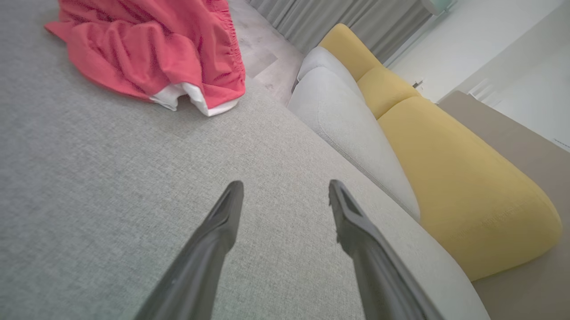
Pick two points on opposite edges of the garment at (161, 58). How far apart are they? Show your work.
Real span ≈ 17.0 cm
Edge pixels: (69, 58), (241, 58)
Span in pixels = 241 - 69 = 172 px
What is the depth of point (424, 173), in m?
0.953
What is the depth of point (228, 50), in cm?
25.1
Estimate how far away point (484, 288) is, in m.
0.789
